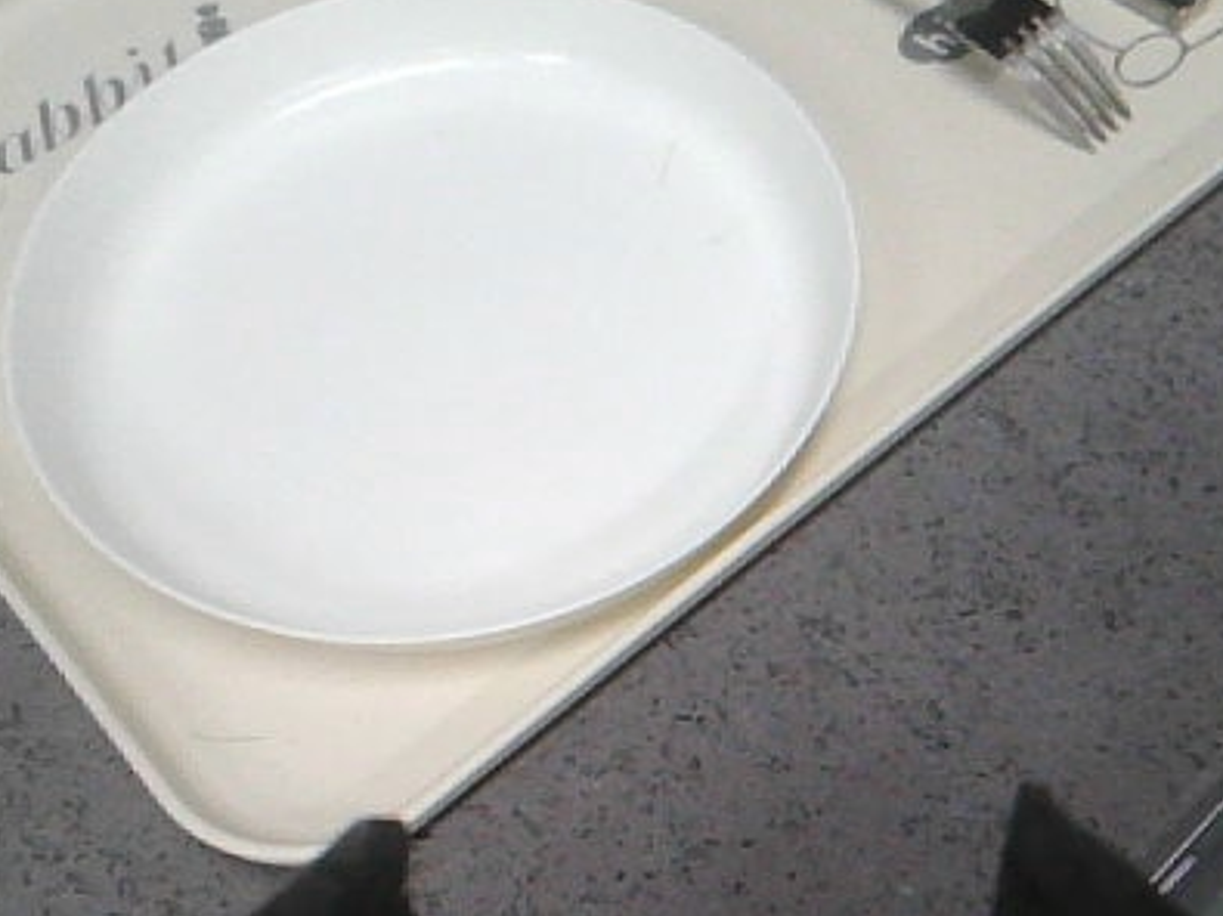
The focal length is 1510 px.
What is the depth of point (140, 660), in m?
0.308
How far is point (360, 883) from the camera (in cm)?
10.1
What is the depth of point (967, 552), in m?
0.316
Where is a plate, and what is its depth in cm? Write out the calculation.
Location: (428, 317)
Endpoints: (7, 311), (856, 311)
Apparent size = 856 - 7 = 849 px
Physical size ~ 18.4 cm
Distance = focal length * physical size / apparent size = 1510 * 18.4 / 849 = 32.7 cm
